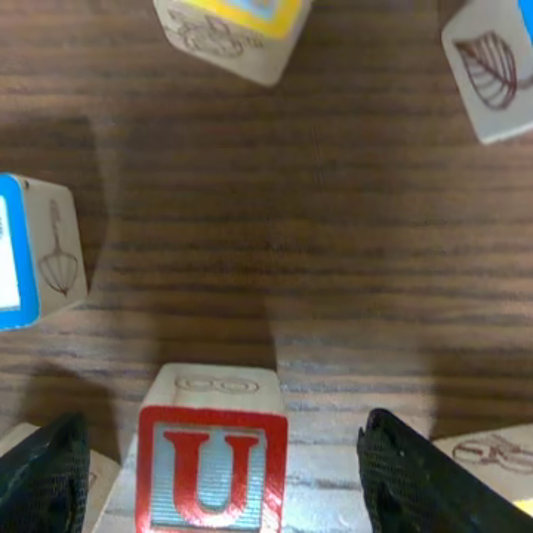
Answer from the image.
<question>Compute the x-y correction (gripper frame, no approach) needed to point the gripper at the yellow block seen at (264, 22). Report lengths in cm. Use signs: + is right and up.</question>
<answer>(0.9, 7.4)</answer>
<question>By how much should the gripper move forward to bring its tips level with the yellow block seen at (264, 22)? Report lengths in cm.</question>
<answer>3.0</answer>
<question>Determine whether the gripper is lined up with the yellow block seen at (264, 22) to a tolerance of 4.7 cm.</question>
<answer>no</answer>
